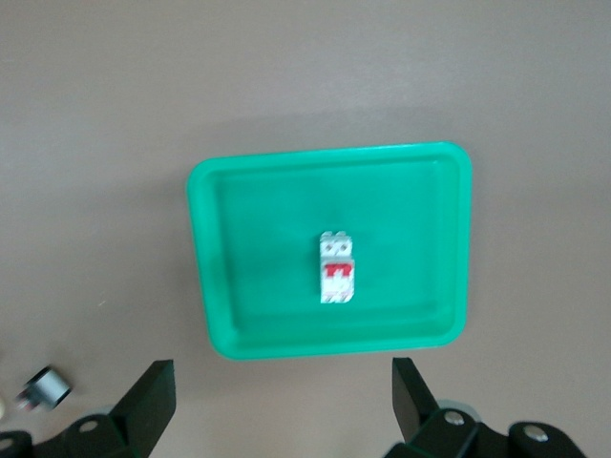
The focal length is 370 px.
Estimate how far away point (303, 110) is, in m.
0.434
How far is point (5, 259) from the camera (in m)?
0.477
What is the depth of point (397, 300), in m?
0.496
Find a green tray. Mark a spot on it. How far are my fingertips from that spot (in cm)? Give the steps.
Where the fingertips would meet: pixel (283, 365), depth: about 16.4 cm
Green tray: pixel (399, 197), depth: about 46.1 cm
Ahead = object depth - fingertip depth = 46.1 - 16.4 = 29.7 cm
Right of the fingertips: about 12.5 cm
Down from the fingertips: about -10.0 cm
Total distance = sqrt(ahead^2 + right^2 + down^2) = sqrt(29.7^2 + 12.5^2 + (-10.0)^2) = 33.7 cm
